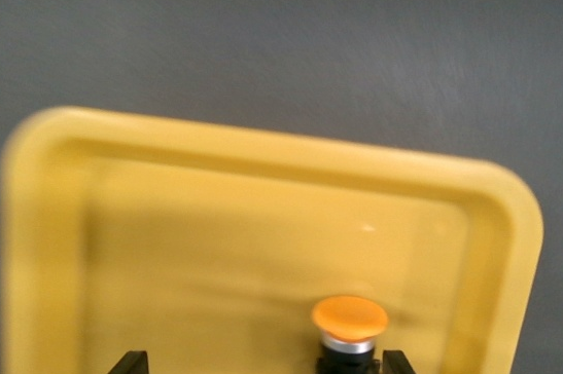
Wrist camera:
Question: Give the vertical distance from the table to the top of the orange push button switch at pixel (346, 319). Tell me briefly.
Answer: Its top is 3.9 cm up.

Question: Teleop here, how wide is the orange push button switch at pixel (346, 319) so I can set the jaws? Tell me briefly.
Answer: Approximately 3.7 cm.

